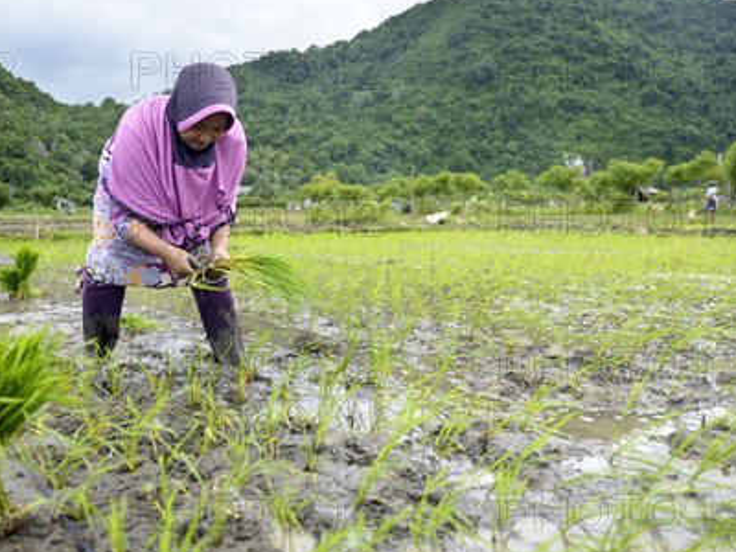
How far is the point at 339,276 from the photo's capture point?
6.51 metres

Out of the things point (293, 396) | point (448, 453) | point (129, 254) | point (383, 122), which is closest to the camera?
point (448, 453)

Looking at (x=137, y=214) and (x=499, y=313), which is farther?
(x=499, y=313)

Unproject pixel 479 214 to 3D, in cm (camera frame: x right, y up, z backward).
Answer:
(474, 267, -2722)

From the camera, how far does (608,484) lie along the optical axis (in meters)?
1.97

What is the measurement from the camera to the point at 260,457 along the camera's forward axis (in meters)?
2.04

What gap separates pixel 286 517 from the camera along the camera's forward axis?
64.9 inches

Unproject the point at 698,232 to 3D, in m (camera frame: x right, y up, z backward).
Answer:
(7.15, 0.95, -14.21)

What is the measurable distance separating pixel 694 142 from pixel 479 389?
224 ft

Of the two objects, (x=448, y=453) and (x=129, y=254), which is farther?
(x=129, y=254)

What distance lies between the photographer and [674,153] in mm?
60496

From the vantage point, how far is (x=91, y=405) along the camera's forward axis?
7.35 feet

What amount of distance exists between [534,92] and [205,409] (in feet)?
237

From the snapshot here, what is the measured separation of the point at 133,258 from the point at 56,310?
236cm

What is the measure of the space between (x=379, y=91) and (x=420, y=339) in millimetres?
72330

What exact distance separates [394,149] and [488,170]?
31.2ft

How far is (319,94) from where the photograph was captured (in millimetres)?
72052

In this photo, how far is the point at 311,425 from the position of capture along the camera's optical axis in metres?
2.36

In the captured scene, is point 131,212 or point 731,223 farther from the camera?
point 731,223

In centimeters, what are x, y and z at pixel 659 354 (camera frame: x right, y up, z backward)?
(162, -44, -364)

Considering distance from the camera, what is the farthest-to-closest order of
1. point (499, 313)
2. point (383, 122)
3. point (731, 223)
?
1. point (383, 122)
2. point (731, 223)
3. point (499, 313)

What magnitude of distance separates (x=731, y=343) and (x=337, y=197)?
33.8m

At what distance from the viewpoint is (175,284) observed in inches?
126
